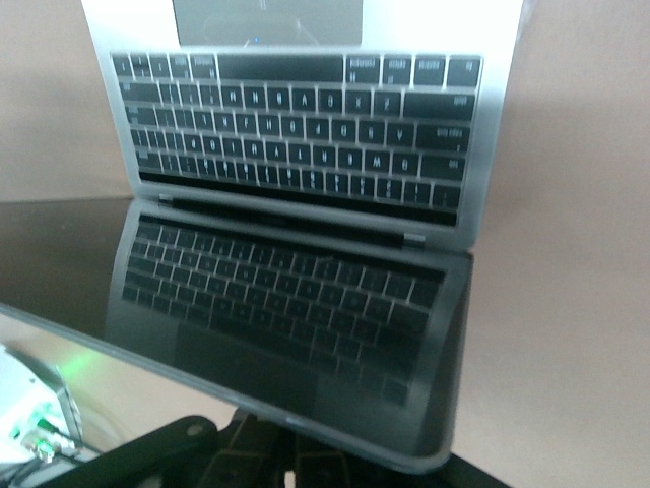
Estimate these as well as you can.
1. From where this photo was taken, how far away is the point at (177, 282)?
approx. 22.3 cm
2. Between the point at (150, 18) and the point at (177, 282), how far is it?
approx. 19.1 cm
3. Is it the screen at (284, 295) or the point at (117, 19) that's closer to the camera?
the screen at (284, 295)
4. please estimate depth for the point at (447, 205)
approx. 25.7 cm
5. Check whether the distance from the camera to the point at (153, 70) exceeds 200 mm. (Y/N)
Y
